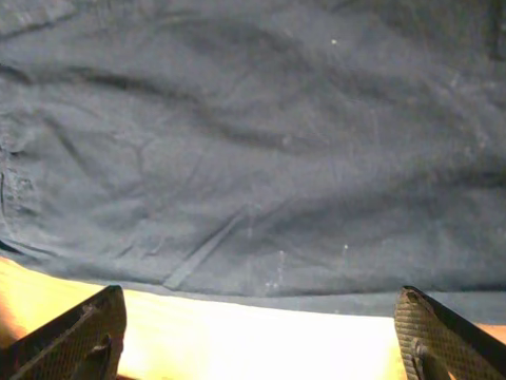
Query: Exercise: find the lateral displacement from the fingertips to the garment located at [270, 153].
Result: right by 0.3 inches
Query: Forward gap along the gripper's pointing direction between gripper tips and the garment?
Result: 6.2 inches
